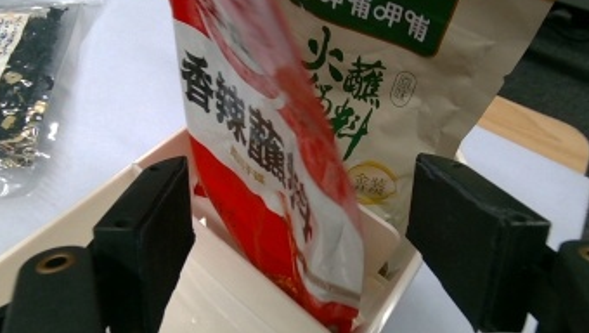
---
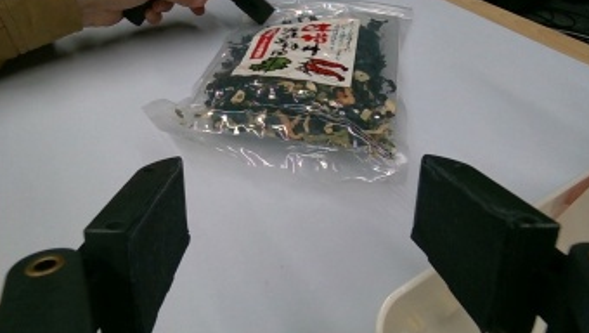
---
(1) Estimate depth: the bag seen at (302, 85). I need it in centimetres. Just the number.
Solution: 30.0
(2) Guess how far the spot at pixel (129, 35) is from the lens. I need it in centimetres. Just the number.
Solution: 40.9
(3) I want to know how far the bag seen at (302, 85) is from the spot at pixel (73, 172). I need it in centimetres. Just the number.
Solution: 19.0
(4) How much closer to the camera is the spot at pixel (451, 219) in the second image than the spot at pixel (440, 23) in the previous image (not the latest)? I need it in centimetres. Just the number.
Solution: 5.1
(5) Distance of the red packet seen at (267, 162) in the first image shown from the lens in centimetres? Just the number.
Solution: 14.4
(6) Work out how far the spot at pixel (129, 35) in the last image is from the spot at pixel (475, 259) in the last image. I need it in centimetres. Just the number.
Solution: 43.2
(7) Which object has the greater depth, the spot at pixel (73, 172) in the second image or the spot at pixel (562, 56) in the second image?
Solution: spot at pixel (562, 56) in the second image
